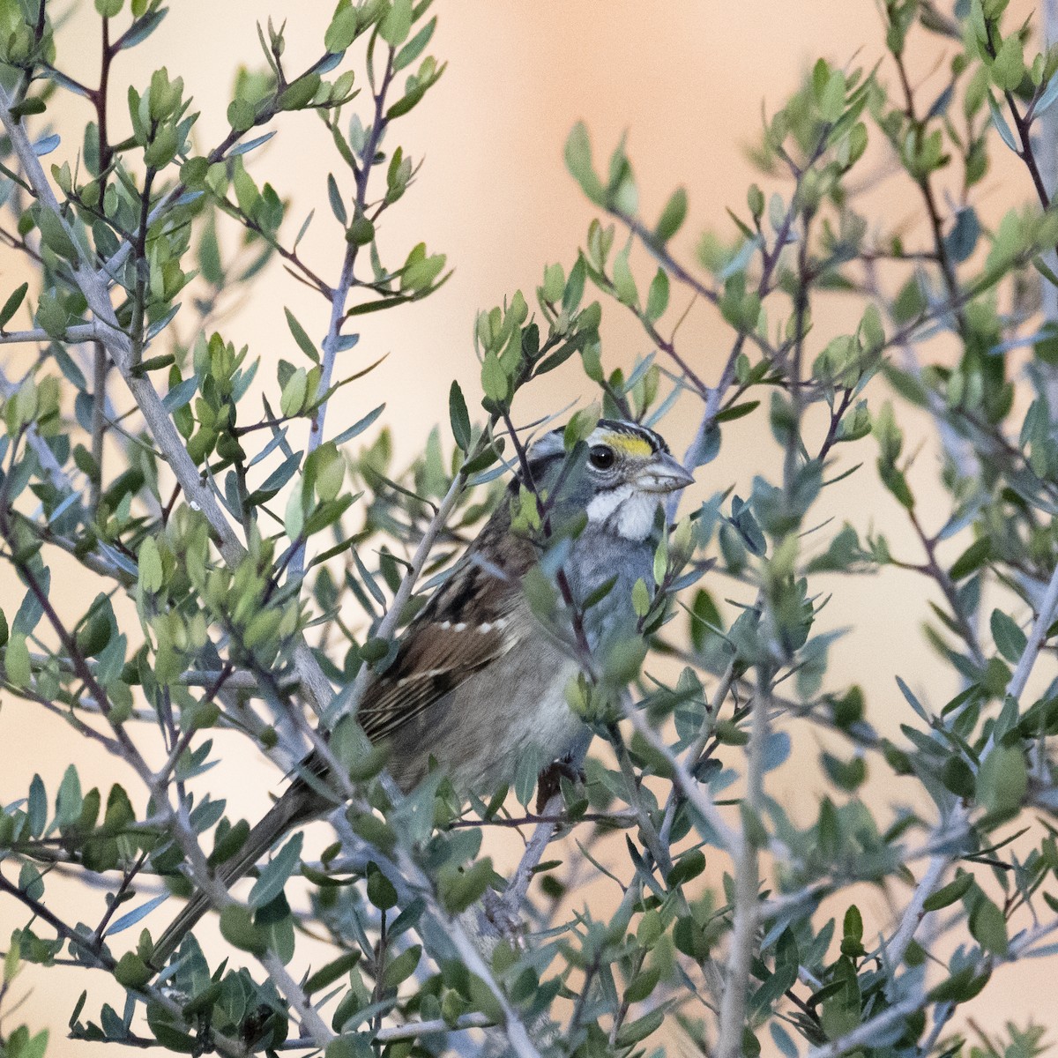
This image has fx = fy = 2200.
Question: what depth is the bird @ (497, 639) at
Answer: 45.6 centimeters

